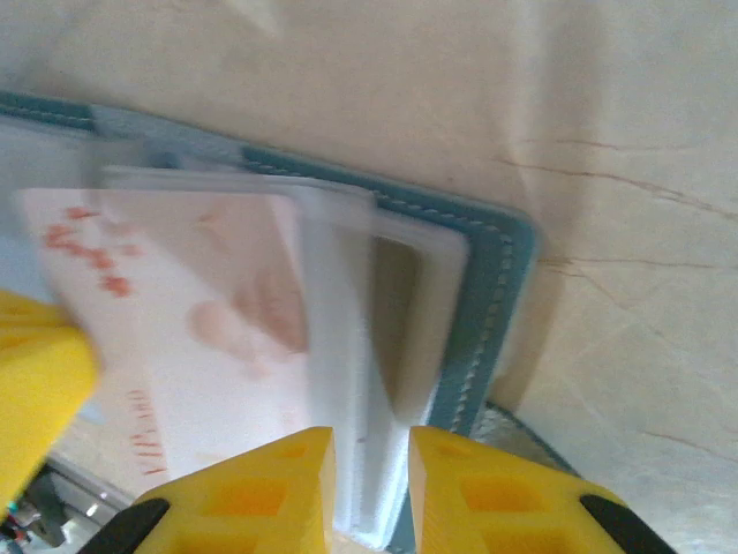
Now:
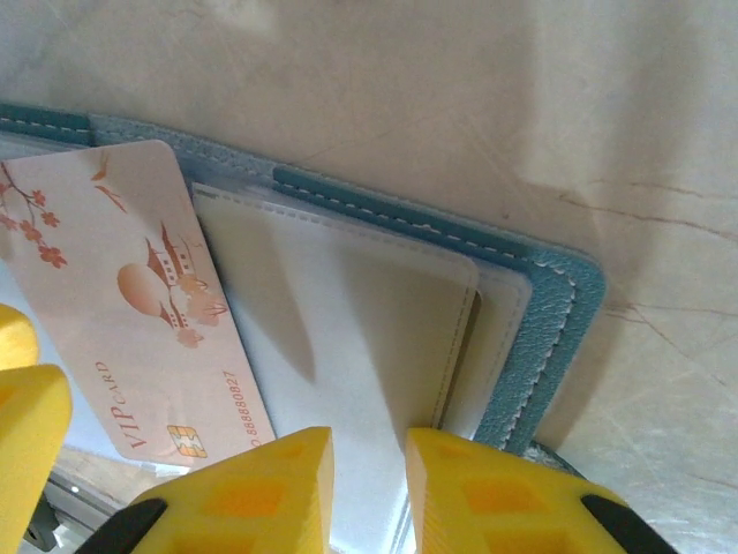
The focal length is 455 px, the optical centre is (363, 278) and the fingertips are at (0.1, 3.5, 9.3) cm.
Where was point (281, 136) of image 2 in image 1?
[251, 116]
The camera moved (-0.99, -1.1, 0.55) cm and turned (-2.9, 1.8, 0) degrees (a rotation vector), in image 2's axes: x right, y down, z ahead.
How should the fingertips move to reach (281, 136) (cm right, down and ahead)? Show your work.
Match in image 1: (251, 116)
Lens distortion: small
With the camera's turn undone = (251, 116) rotated by (2.9, -1.8, 0) degrees = (233, 88)
Shift in x = 233 - 281 = -48 px
Pixels from centre = 233 - 363 = -130 px
Depth = (focal length * move right - pixels from centre * move ahead) / shift = (455 * (-0.99) - (-130) * 0.55) / (-48) = (-450.45 - (-71.5)) / (-48) = -378.95 / (-48) = 7.9 cm
Right of the camera = (x - centre x) * depth / focal length = (281 - 363) * 7.9 / 455 = -1.4 cm
Down from the camera = (y - centre y) * depth / focal length = (136 - 278) * 7.9 / 455 = -2.5 cm
Offset = (right, down, depth) - fingertips = (-1.4, -2.5, 7.9) - (0.1, 3.5, 9.3) = (-1.5, -6.0, -1.4) cm
Between the fingers? no
